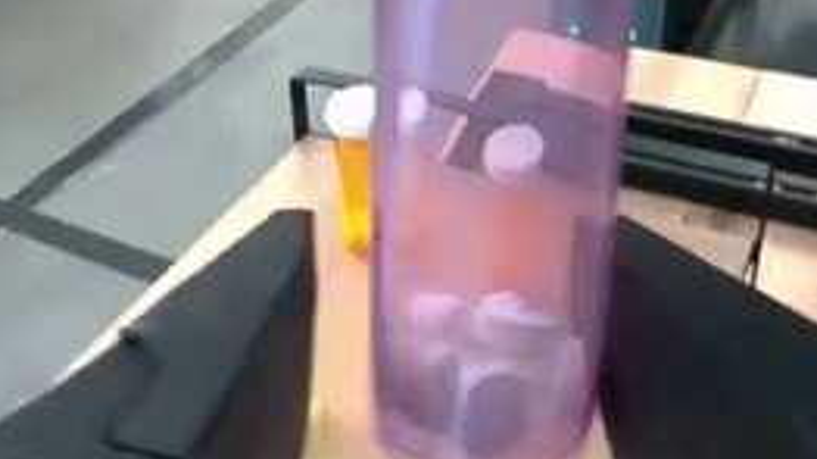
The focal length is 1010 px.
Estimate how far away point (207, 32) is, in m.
2.730
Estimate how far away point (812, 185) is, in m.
0.621
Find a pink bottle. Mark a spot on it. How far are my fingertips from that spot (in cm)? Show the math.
Where the fingertips would meet: pixel (467, 262), depth ~ 11.0 cm
Pink bottle: pixel (484, 126), depth ~ 8.8 cm
Forward = object depth - fingertip depth = 8.8 - 11.0 = -2.2 cm
Right of the fingertips ~ -0.1 cm
Down from the fingertips ~ -1.6 cm
Total distance = sqrt(forward**2 + right**2 + down**2) = sqrt((-2.2)**2 + (-0.1)**2 + (-1.6)**2) = 2.7 cm
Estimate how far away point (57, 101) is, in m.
2.464
